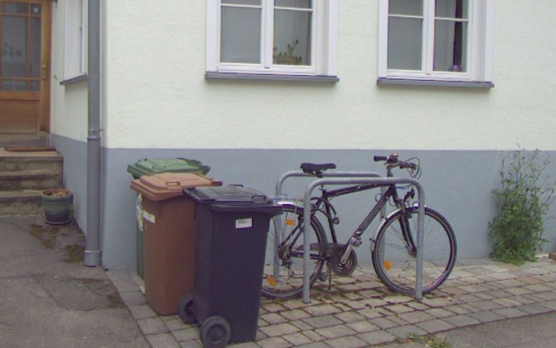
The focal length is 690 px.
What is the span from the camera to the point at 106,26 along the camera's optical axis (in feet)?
17.7

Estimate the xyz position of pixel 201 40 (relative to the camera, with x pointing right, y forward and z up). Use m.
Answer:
(-0.66, 5.75, 1.09)

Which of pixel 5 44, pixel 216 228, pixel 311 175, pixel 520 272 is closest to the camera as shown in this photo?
pixel 216 228

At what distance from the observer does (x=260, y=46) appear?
239 inches

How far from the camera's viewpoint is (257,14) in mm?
5995

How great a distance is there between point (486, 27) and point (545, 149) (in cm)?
135

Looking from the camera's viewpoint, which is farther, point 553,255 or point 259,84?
point 553,255

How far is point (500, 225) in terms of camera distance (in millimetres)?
7037

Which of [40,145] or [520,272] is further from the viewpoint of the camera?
[40,145]

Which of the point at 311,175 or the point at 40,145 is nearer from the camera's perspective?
the point at 311,175

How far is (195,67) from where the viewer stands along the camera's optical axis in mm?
5755

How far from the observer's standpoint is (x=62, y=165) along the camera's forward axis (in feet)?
24.3

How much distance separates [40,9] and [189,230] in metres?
5.43

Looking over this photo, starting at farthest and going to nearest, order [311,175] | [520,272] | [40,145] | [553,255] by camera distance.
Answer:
[40,145], [553,255], [520,272], [311,175]

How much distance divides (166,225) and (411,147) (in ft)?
9.59

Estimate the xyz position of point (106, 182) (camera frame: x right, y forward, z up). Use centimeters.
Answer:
(-140, 546, -6)

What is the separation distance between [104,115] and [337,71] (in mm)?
2139

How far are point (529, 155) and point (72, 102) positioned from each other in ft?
15.0

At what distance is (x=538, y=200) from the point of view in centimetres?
714

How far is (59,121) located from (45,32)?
1658 mm

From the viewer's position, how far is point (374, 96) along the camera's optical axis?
6.44m

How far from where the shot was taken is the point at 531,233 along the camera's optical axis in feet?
23.6

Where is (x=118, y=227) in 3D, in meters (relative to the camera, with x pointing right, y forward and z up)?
(-1.33, 5.60, -0.43)
